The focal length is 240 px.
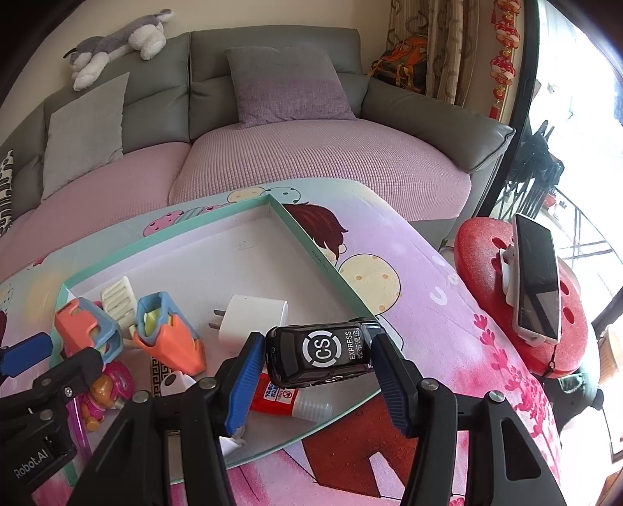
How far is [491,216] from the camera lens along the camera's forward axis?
3.913 ft

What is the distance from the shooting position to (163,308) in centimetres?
11.3

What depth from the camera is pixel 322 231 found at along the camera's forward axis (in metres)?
0.260

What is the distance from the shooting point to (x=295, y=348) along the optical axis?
0.342 ft

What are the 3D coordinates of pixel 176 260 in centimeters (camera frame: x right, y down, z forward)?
(-15.1, -1.6, 22.8)

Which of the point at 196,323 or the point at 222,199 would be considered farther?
the point at 222,199

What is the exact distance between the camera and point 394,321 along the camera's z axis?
187 millimetres

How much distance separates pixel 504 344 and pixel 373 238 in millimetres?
184

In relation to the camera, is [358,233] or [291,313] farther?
[358,233]

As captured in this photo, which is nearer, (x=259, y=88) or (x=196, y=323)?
(x=196, y=323)

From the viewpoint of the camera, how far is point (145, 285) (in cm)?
20.4

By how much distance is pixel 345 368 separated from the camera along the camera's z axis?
10.6cm

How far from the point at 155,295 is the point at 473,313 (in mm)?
263

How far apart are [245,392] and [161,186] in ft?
1.677

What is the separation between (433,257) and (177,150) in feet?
2.594

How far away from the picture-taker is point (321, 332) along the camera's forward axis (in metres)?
0.110

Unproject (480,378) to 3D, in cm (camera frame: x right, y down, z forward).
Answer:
(13.7, 8.7, 15.1)
